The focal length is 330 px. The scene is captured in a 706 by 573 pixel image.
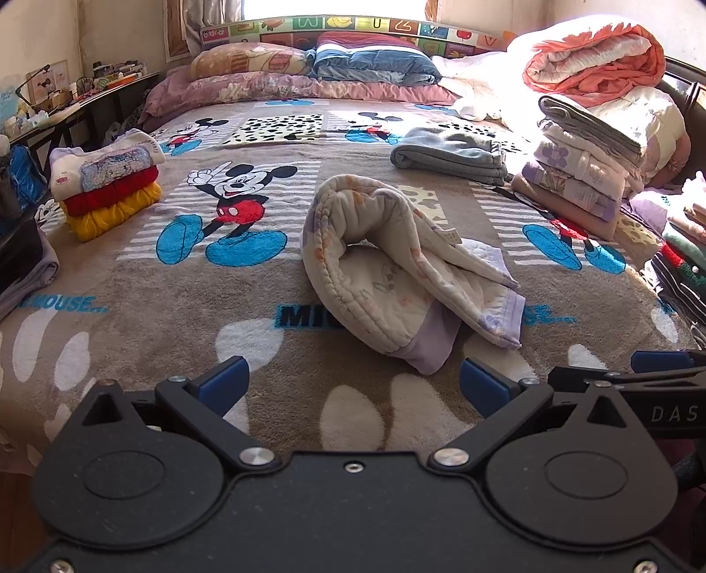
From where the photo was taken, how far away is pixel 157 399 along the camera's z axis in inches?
3.16

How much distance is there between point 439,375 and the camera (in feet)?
0.976

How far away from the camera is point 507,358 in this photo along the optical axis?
31.1 centimetres

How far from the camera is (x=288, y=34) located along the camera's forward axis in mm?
1330

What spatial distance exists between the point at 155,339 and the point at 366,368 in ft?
0.742

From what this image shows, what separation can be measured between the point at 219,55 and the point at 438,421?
5.265 ft

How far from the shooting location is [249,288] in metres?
0.368

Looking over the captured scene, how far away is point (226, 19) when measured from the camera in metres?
1.210

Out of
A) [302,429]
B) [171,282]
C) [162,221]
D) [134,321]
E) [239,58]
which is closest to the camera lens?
[302,429]

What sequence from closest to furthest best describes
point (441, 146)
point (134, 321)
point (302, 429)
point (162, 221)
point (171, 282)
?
point (302, 429)
point (134, 321)
point (171, 282)
point (162, 221)
point (441, 146)

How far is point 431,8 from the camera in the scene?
1263 mm

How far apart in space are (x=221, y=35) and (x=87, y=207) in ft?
4.889

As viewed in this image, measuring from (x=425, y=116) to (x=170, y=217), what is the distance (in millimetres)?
899

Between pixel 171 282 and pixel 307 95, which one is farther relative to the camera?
pixel 307 95

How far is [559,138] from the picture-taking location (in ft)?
1.588

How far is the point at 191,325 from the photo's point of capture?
323 millimetres

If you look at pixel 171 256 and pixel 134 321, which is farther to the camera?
pixel 171 256

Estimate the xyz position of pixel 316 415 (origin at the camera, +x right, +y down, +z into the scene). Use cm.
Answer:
(-3.3, 11.2, 26.4)

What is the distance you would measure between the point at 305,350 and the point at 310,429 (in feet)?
0.268

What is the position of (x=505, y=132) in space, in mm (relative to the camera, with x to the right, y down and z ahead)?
(521, -524, 963)

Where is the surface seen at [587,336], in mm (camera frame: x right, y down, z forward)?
(289, 64, 330)

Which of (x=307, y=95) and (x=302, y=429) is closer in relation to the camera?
(x=302, y=429)

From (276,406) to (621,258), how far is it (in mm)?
602
